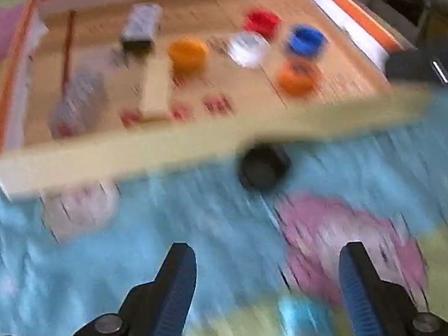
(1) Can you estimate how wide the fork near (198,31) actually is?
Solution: This photo doesn't show any fork.
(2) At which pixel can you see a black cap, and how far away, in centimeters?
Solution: (264,166), 20.0 cm
